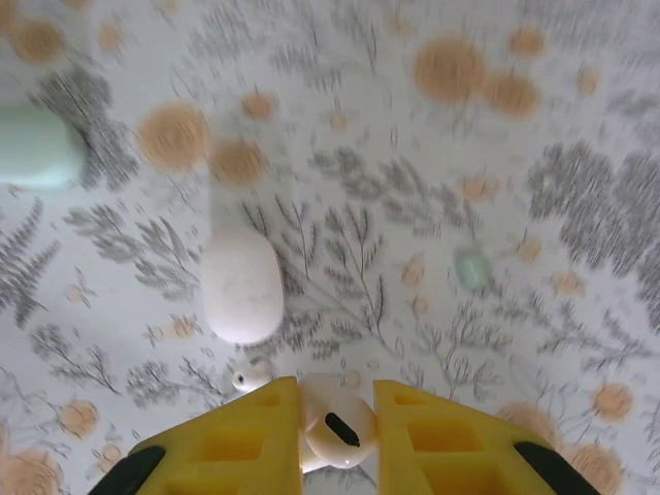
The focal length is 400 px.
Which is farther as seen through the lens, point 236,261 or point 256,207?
point 256,207

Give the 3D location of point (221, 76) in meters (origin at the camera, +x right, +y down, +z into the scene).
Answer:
(-0.068, -0.104, 0.245)

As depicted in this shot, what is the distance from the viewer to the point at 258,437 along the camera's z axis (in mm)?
71

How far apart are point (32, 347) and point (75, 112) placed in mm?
137

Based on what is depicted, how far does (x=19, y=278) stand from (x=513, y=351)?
27.7 cm

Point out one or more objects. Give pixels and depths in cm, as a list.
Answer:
- earbud [335, 427]: 8.2 cm
- white oval case [242, 284]: 19.7 cm

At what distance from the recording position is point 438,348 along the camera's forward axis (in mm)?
221

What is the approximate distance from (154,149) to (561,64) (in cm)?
25.8

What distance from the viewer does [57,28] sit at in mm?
248

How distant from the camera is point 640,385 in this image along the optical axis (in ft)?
0.724

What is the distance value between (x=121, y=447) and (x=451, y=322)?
0.188m

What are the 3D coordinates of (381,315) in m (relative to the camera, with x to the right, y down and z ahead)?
(0.027, 0.038, 0.224)

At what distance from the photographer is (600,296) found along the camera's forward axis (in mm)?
229

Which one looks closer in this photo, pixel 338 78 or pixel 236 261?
pixel 236 261

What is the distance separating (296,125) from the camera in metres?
0.241

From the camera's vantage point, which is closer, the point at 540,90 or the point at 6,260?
the point at 6,260

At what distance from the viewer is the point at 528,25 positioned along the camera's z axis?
0.258 m

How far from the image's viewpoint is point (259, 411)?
7.5 centimetres
